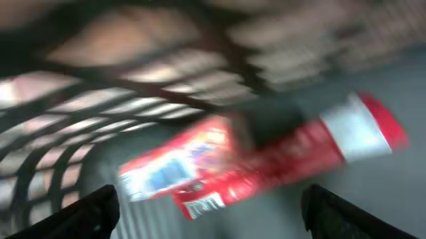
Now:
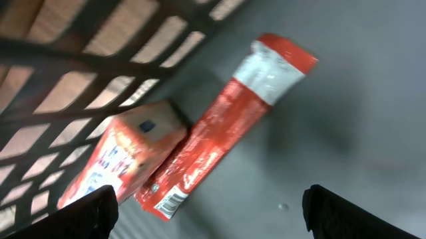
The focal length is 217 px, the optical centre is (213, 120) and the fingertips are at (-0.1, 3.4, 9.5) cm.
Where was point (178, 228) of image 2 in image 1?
[195, 231]
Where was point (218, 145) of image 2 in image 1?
[278, 177]
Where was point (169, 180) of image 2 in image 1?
[215, 185]
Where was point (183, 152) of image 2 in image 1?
[241, 168]
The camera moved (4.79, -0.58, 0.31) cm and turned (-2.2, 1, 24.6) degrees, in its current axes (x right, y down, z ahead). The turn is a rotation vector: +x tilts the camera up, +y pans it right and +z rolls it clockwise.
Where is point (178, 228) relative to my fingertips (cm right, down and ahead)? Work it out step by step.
In image 1: (195, 231)
Lens distortion: small
Without the rotation = (195, 231) rotated by (2.2, -1, -24.6) degrees = (237, 219)
Shift in x = 237 - 178 = 59 px
Pixels from centre = 237 - 213 = 24 px
Depth = (focal length · move right - pixels from centre · move ahead) / shift = (217 · 4.79 - 24 · 0.31) / 59 = (1039.43 - 7.44) / 59 = 1031.99 / 59 = 17.5 cm
Right of the camera ≈ -2.9 cm
Down from the camera ≈ 8.9 cm
Offset = (right, down, depth) - fingertips = (-2.9, 8.9, 17.5) - (-0.1, 3.4, 9.5) = (-2.8, 5.5, 8.0) cm
Would the fingertips close on that exact spot? no
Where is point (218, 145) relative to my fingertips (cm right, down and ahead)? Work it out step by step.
In image 1: (278, 177)
Lens distortion: small
Without the rotation = (278, 177) rotated by (2.2, -1, -24.6) degrees = (289, 137)
Shift in x = 289 - 218 = 71 px
Pixels from centre = 289 - 213 = 76 px
Depth = (focal length · move right - pixels from centre · move ahead) / shift = (217 · 4.79 - 76 · 0.31) / 71 = (1039.43 - 23.56) / 71 = 1015.87 / 71 = 14.3 cm
Right of the camera = (x - centre x) · depth / focal length = (218 - 213) · 14.3 / 217 = 0.3 cm
Down from the camera = (y - centre y) · depth / focal length = (145 - 120) · 14.3 / 217 = 1.6 cm
Offset = (right, down, depth) - fingertips = (0.3, 1.6, 14.3) - (-0.1, 3.4, 9.5) = (0.4, -1.8, 4.8) cm
Would the fingertips close on that exact spot? no
